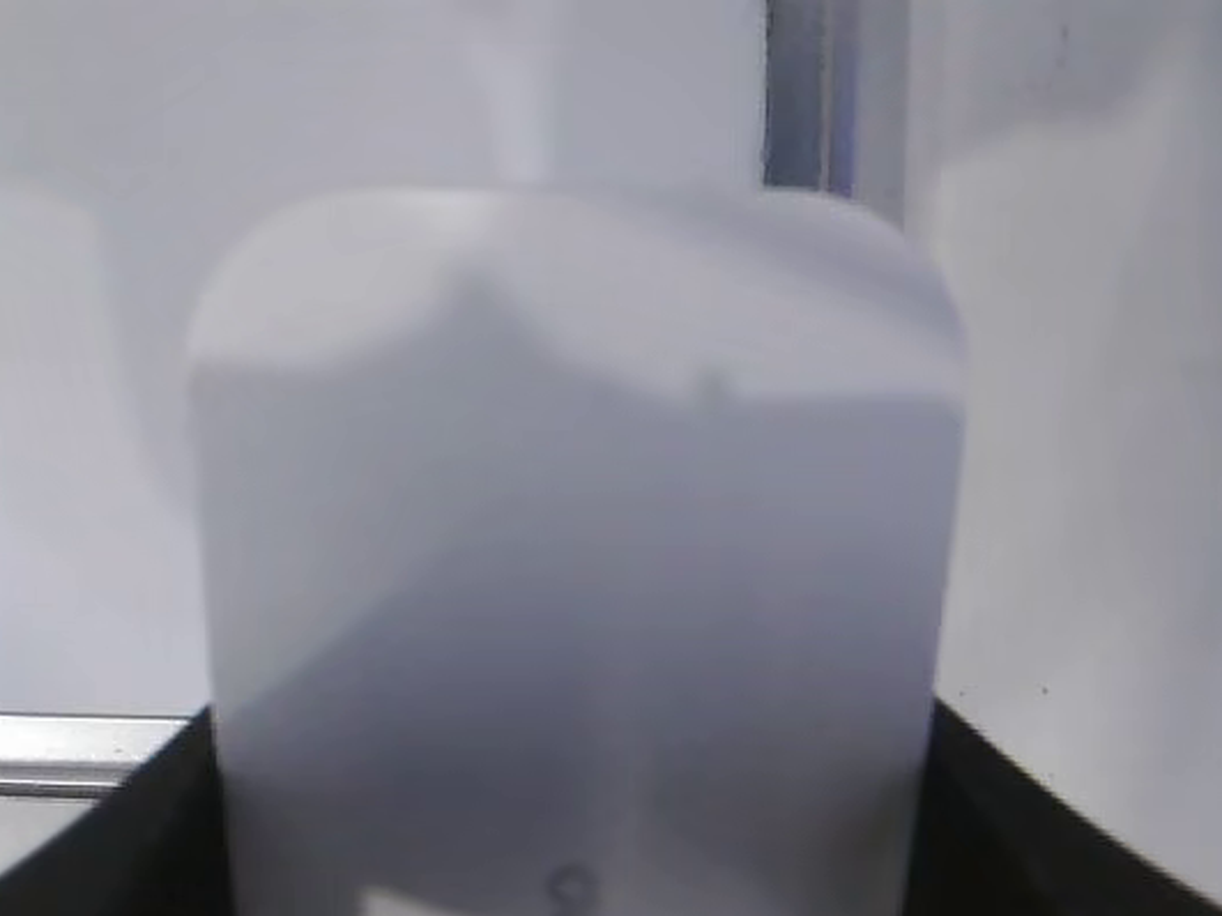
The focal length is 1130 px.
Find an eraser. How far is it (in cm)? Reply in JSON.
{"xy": [576, 599], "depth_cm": 9.4}
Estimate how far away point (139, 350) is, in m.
0.25
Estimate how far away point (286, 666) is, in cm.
9.6
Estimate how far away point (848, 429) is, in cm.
9.3
